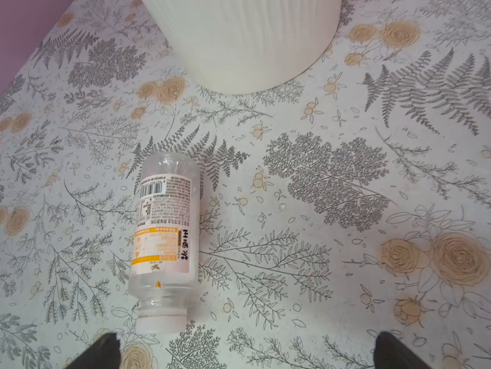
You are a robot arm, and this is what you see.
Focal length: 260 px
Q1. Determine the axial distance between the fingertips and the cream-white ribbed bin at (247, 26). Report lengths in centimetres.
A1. 22.4

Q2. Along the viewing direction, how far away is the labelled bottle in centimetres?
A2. 22.1

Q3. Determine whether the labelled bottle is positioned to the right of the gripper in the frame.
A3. No.

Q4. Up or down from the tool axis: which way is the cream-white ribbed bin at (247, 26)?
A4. up

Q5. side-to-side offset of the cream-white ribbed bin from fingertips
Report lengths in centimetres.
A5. 0.4 to the right

